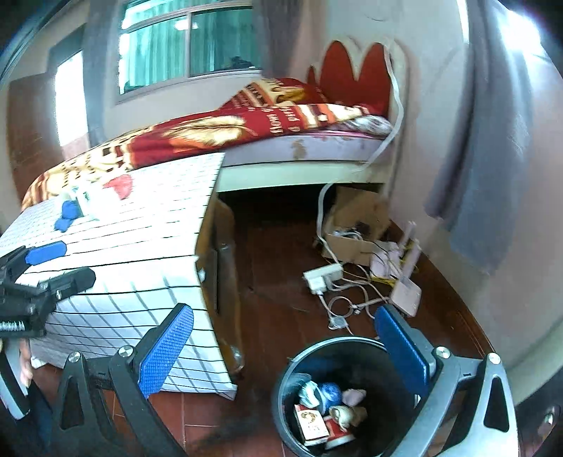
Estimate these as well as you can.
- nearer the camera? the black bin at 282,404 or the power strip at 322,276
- the black bin
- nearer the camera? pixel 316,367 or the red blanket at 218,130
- pixel 316,367
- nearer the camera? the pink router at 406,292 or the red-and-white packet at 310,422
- the red-and-white packet
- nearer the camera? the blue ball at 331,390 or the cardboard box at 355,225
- the blue ball
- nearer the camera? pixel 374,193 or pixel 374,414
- pixel 374,414
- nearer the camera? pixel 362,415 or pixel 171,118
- pixel 362,415
